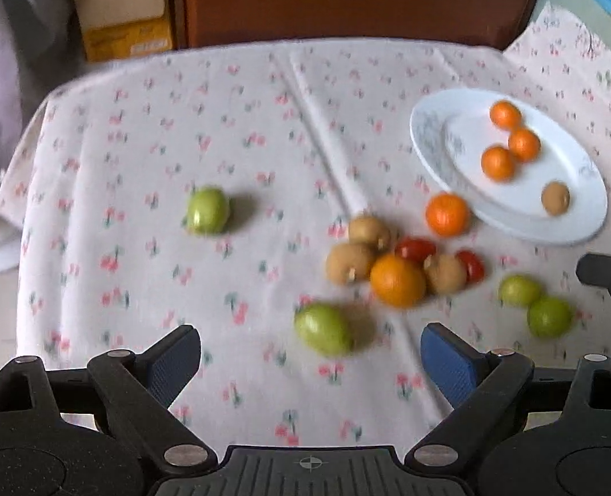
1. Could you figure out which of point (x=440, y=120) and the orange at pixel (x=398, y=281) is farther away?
point (x=440, y=120)
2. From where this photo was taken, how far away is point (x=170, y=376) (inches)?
approximately 4.4 in
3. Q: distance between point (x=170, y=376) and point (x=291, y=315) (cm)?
approximately 13.9 cm
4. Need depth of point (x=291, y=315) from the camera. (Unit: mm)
approximately 248 mm
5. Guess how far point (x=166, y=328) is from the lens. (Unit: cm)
approximately 23.4 cm
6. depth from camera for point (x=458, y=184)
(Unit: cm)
approximately 31.4 cm
